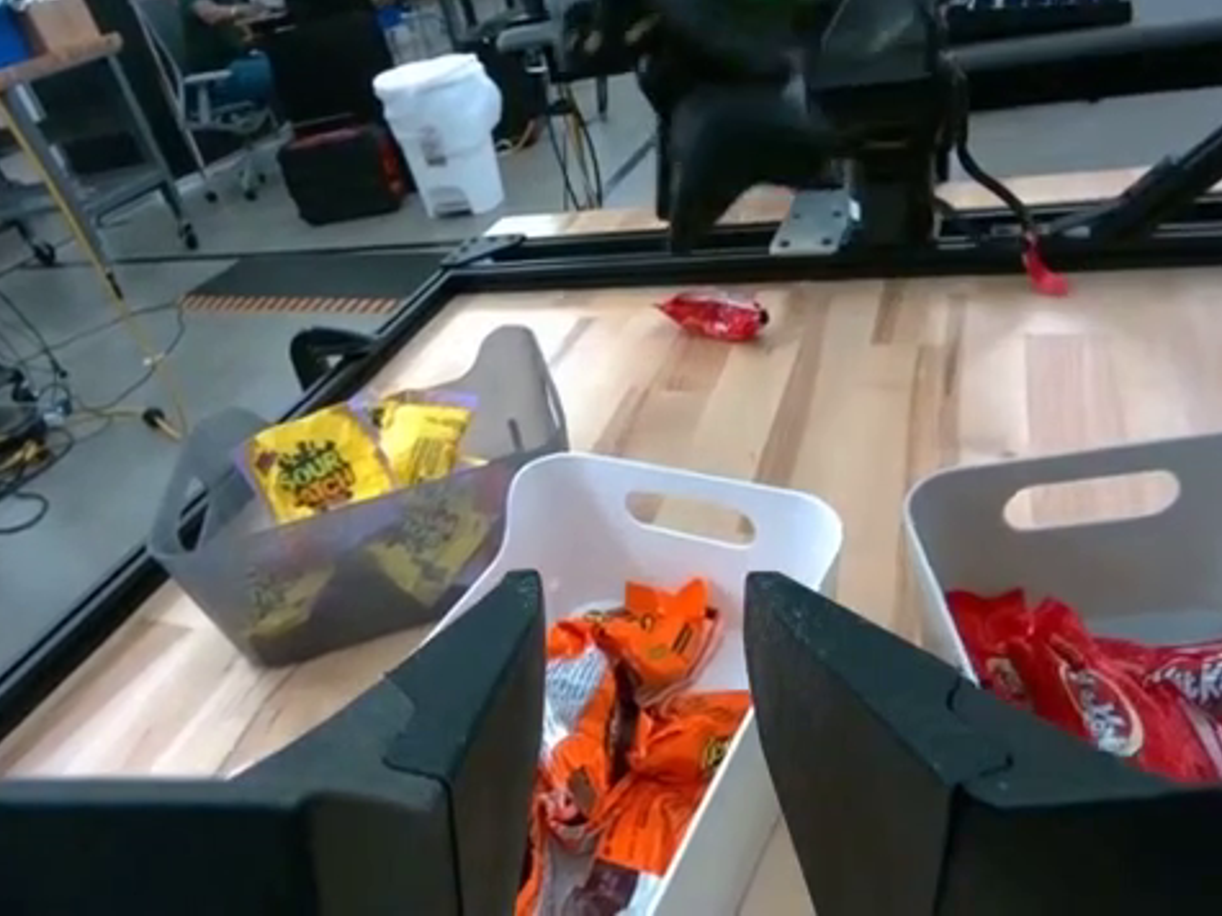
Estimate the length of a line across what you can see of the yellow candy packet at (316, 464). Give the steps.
Physical size ≈ 6.6 cm
Edges: (256, 485), (377, 443)
Size in pixels = √((377 − 256)² + (485 − 443)²) = 128 px
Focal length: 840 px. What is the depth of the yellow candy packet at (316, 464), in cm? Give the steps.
Depth = focal length × physical size ÷ size in pixels = 840 × 6.6 ÷ 128 = 43.3 cm
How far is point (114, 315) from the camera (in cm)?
371.0
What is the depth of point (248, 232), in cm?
432.7
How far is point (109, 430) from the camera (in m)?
2.767
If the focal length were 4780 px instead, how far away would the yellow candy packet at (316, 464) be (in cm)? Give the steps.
Depth = focal length × physical size ÷ size in pixels = 4780 × 6.6 ÷ 128 = 246.5 cm
